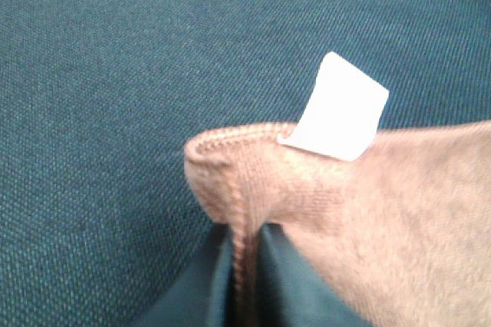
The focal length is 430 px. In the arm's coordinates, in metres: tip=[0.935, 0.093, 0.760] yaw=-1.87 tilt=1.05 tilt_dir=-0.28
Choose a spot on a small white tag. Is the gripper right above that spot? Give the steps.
Small white tag: pixel (337, 127)
Spot straight below the gripper: (243, 255)
Offset right in the picture ≈ 0.038 m
Offset up in the picture ≈ 0.065 m
Picture right, in the arm's axes = (cos(yaw), sin(yaw)) = (cos(-1.87), sin(-1.87)) = (-0.295, -0.956)
Picture up, in the arm's axes = (-sin(yaw), cos(yaw)) = (0.956, -0.295)
Move = offset right * picture right + offset up * picture up = 0.038 * (-0.295, -0.956) + 0.065 * (0.956, -0.295) = (0.051, -0.056) m
New position = tip + move = (0.935, 0.093) + (0.051, -0.056) = (0.986, 0.037) m
Length of the move = sqrt(0.051^2 + (-0.056)^2) = 0.076 m
Lined up (within 0.02 m)? 0.076 >= 0.02, so no
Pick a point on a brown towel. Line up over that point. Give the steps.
Brown towel: pixel (410, 228)
Spot straight below the gripper: (243, 255)
Offset right in the picture ≈ 0.059 m
Offset up in the picture ≈ 0.021 m
Picture right, in the arm's axes = (cos(yaw), sin(yaw)) = (cos(-1.87), sin(-1.87)) = (-0.295, -0.956)
Picture up, in the arm's axes = (-sin(yaw), cos(yaw)) = (0.956, -0.295)
Move = offset right * picture right + offset up * picture up = 0.059 * (-0.295, -0.956) + 0.021 * (0.956, -0.295) = (0.003, -0.063) m
New position = tip + move = (0.935, 0.093) + (0.003, -0.063) = (0.938, 0.030) m
Length of the move = sqrt(0.003^2 + (-0.063)^2) = 0.063 m
Lined up to begin with (within 0.02 m)? 0.063 >= 0.02, so no
